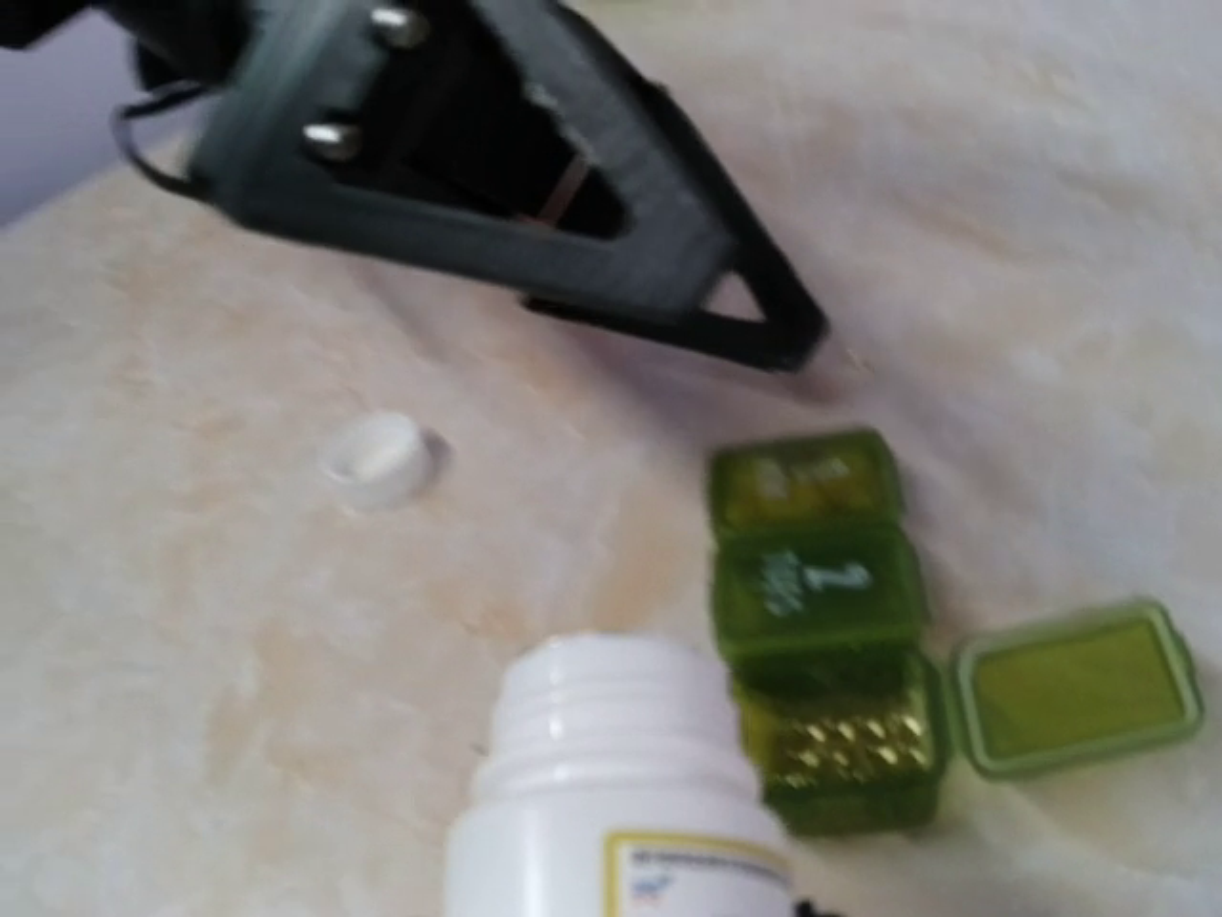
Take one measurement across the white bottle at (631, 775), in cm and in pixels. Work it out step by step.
Actual size ≈ 2.6 cm
Edges: (476, 775), (755, 775)
Size in the image = 755 − 476 = 279 px
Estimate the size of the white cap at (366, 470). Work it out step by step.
Actual size ≈ 3.1 cm
Edges: (336, 492), (423, 430)
Size in the image = √((423 − 336)² + (492 − 430)²) = 107 px
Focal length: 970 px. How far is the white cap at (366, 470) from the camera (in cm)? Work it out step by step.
Distance from the camera = focal length × actual size / size in the image = 970 × 3.1 / 107 = 28.1 cm
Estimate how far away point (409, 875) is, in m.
0.187
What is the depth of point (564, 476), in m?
0.264
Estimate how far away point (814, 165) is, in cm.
35.8
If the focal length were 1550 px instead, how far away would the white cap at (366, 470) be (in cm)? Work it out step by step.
Distance from the camera = focal length × actual size / size in the image = 1550 × 3.1 / 107 = 44.9 cm
